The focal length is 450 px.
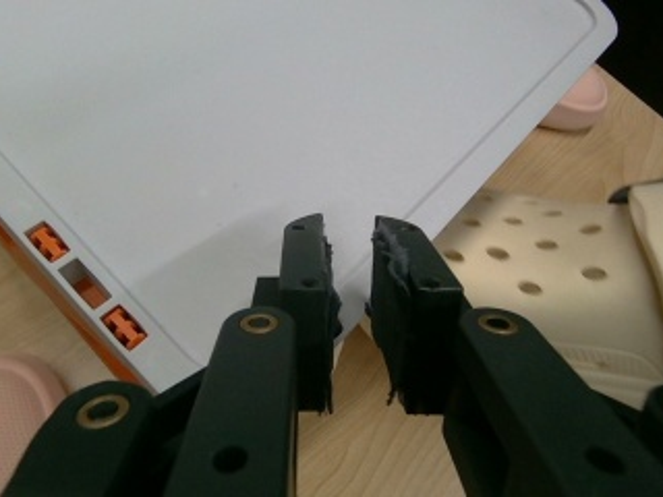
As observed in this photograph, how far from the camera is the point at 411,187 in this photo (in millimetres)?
135

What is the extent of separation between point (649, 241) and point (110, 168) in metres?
0.210

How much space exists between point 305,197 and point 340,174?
0.014 meters

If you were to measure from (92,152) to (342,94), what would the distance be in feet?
0.251

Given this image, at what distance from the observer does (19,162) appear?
105 millimetres

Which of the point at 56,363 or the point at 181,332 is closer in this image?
the point at 181,332

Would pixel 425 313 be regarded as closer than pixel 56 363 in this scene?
Yes

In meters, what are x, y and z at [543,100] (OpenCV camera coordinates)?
(0.076, -0.054, 0.166)

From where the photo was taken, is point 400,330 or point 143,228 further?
point 143,228

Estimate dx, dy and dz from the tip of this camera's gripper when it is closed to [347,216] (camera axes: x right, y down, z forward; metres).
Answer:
(0.001, -0.011, 0.013)

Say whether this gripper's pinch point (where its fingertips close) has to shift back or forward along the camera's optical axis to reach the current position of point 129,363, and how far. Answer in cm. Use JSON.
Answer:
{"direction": "back", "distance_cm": 2.0}

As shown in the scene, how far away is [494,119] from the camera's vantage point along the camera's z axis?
0.157 m

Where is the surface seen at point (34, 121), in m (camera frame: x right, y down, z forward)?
(-0.077, -0.033, 0.111)

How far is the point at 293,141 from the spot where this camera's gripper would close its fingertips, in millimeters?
41

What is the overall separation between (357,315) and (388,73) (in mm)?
94

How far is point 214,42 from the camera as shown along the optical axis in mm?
138

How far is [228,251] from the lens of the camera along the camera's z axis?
4.39 inches

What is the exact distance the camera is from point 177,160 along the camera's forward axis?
0.387 ft

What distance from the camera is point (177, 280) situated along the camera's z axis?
4.11 inches

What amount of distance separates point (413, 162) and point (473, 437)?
86 millimetres

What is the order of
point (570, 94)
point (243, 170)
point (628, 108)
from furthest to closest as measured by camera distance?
point (628, 108)
point (570, 94)
point (243, 170)

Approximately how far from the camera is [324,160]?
0.131 meters

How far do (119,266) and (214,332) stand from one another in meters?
0.027

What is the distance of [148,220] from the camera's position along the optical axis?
10.9cm

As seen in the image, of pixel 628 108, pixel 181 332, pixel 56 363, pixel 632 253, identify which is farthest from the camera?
pixel 628 108

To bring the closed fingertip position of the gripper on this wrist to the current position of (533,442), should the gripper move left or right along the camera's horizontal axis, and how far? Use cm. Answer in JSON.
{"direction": "right", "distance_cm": 2.0}

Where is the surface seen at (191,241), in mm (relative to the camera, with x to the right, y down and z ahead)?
(-35, -2, 110)
